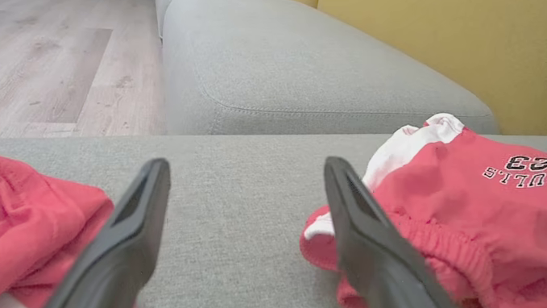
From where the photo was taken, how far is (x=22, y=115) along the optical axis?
3.651ft

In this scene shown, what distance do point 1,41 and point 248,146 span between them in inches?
72.06

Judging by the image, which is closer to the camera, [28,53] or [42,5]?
[28,53]

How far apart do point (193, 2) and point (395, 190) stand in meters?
1.105

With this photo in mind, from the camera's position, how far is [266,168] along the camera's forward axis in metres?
0.340

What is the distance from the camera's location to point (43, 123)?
108.6 cm

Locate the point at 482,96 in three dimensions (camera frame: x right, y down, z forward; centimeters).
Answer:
(42.2, -11.7, 81.6)

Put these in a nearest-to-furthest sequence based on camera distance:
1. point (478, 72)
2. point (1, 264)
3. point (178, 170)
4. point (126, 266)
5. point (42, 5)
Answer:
point (126, 266) → point (1, 264) → point (178, 170) → point (478, 72) → point (42, 5)

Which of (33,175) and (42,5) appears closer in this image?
(33,175)

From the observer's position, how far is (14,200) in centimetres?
20.1

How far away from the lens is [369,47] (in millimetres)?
891

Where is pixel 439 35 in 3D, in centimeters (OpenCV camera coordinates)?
(38.7, -27.9, 93.6)

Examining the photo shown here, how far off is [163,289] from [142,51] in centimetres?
181.5

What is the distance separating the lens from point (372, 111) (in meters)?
0.639

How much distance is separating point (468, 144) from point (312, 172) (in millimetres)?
174

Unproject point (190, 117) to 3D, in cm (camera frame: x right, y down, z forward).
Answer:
(-13.2, -5.9, 61.9)

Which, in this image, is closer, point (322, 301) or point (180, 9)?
point (322, 301)

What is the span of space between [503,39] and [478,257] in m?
0.738

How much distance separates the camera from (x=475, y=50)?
0.837 meters

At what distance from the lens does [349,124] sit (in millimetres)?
624

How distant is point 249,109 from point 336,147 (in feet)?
0.689

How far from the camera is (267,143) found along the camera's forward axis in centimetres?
39.7

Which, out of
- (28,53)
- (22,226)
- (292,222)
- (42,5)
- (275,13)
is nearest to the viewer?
(22,226)
